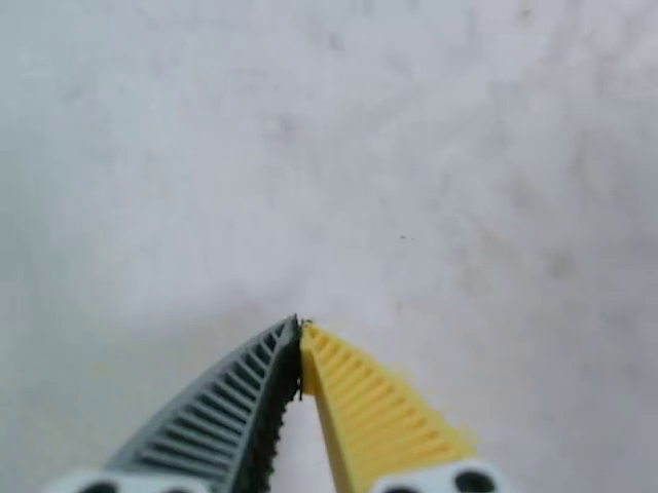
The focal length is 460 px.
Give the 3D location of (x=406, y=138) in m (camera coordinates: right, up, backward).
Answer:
(0.024, 0.035, -0.149)

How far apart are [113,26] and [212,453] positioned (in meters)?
0.15

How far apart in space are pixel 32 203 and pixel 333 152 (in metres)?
0.10

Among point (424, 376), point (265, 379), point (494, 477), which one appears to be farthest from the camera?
point (424, 376)

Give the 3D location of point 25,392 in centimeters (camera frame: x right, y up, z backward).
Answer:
(-9.5, -4.5, -14.5)

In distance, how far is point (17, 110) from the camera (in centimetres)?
16.2

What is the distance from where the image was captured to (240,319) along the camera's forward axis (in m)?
0.14

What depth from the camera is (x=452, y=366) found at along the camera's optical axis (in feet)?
0.45

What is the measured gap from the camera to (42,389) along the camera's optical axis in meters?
0.14

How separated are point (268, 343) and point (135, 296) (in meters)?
0.05

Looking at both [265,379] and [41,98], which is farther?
[41,98]

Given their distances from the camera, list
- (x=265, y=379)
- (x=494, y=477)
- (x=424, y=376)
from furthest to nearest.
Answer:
(x=424, y=376) → (x=265, y=379) → (x=494, y=477)

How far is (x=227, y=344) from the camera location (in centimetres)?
14.3

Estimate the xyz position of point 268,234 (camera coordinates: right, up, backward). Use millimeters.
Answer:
(-20, 4, -148)

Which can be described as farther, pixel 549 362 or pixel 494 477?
pixel 549 362

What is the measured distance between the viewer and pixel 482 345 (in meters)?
0.14

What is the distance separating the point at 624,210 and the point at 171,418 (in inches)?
5.39

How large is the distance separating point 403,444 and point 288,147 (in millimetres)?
99

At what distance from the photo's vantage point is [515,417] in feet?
0.44

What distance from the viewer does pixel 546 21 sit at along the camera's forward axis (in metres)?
0.15

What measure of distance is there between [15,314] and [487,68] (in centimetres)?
17.2

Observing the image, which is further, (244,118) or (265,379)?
(244,118)

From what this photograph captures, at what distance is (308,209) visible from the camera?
0.486 feet
